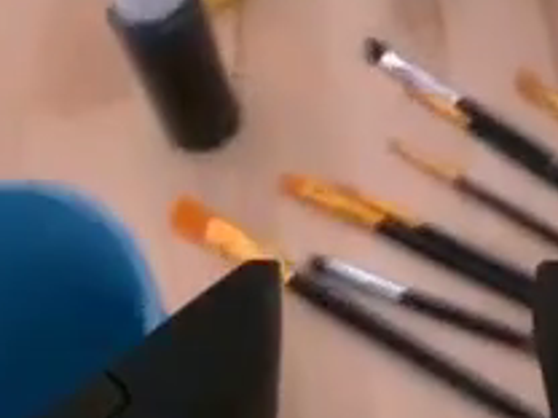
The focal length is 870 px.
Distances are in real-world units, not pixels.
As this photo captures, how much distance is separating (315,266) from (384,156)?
0.180 ft

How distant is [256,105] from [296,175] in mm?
40

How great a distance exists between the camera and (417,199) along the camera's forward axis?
0.331 metres

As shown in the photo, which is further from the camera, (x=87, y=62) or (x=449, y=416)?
(x=87, y=62)

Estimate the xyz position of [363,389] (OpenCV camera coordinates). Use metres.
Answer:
(0.029, 0.061, 0.299)

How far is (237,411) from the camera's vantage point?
82 millimetres

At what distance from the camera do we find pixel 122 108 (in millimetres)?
376

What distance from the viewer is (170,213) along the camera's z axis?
0.346m

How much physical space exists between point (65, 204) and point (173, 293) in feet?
0.405

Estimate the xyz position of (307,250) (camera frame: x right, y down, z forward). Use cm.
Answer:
(1.1, 1.5, 32.8)

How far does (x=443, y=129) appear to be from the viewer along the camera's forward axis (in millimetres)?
343

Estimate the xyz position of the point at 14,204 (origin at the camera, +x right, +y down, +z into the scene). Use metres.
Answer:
(-0.064, -0.001, 0.216)

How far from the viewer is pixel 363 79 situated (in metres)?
0.363

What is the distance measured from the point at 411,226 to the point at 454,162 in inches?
1.36

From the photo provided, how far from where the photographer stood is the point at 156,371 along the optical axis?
77mm

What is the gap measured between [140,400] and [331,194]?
265mm

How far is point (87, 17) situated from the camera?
405 millimetres

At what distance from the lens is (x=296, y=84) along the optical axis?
36.7 centimetres

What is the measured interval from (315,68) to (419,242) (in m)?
0.097
